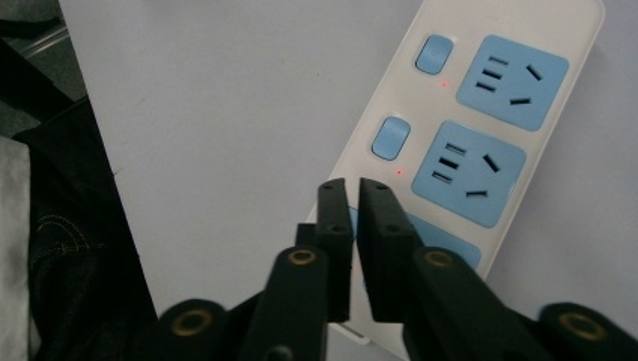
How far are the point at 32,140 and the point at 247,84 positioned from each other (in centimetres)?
29.4

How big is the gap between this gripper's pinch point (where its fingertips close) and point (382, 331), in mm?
53

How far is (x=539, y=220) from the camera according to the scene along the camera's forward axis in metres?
0.146

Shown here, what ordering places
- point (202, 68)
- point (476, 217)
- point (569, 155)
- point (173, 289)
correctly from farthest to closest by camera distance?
point (202, 68) → point (173, 289) → point (569, 155) → point (476, 217)

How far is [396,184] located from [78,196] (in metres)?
0.316

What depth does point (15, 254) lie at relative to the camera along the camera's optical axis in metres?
0.258

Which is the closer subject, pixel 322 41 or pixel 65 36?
pixel 322 41

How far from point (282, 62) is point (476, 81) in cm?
10.4

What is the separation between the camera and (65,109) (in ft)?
1.628

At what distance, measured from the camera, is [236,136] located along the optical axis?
0.597 ft

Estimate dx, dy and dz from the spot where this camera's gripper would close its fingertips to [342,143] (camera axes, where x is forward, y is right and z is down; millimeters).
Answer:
(57, 4, -26)

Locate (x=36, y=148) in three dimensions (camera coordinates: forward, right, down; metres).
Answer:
(0.327, -0.284, -0.032)

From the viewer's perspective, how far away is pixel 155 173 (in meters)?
0.186

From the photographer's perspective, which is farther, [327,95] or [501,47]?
[327,95]

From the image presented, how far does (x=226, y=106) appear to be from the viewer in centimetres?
18.7

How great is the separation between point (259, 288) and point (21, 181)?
0.899 feet

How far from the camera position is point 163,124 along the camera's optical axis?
0.192 meters

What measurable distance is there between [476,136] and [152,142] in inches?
6.74

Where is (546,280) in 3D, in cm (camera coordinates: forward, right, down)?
(14.0, 9.9, 4.3)

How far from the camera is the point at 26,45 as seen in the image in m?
1.178

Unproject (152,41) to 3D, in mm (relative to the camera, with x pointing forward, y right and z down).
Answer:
(207, -105, -88)

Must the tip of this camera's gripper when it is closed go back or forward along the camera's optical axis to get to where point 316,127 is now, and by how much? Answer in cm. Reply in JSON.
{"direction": "forward", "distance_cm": 6.2}

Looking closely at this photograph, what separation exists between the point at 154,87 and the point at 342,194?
164 millimetres

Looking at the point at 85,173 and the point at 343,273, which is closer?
the point at 343,273

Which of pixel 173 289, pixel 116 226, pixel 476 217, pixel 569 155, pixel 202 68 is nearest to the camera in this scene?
pixel 476 217

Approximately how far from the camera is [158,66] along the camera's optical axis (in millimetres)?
202

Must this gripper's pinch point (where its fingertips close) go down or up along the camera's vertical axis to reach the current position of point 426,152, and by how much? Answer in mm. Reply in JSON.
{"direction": "up", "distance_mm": 18}
